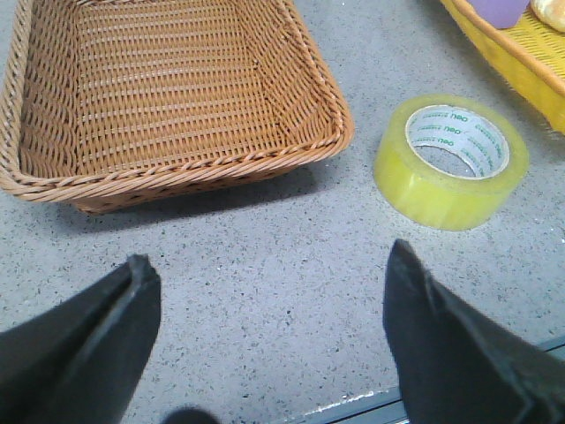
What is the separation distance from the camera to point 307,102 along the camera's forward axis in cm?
36.0

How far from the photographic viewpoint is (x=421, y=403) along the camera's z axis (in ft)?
0.306

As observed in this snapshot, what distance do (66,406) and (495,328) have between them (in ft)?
0.247

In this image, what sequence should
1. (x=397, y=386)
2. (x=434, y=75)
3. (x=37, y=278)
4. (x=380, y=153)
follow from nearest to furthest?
(x=397, y=386)
(x=37, y=278)
(x=380, y=153)
(x=434, y=75)

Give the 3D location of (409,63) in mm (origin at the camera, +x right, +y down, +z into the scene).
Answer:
(138, -142, 478)

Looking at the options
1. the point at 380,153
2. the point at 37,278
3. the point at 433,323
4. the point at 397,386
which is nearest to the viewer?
the point at 433,323

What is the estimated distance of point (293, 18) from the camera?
0.397 meters

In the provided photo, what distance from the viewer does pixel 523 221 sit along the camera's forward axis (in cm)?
35.9

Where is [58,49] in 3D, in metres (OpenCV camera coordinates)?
(-0.205, -0.131, 0.398)

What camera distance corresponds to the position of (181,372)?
0.267 meters

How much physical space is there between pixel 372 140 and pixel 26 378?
36.8 centimetres

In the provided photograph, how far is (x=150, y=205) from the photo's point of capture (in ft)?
1.112

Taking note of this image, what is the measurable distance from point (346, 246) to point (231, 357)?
11.6 cm

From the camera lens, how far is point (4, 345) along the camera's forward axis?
6.8 cm

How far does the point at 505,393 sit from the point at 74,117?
0.379 metres

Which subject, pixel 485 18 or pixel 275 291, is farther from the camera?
pixel 485 18

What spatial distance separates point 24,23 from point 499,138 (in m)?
0.398

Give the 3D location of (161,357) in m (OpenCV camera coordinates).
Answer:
(-0.076, 0.103, 0.271)

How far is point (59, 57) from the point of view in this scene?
1.281ft

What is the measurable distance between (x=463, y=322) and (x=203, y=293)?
24.1 cm

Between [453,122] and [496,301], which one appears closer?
[496,301]

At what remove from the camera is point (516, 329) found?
0.301 metres
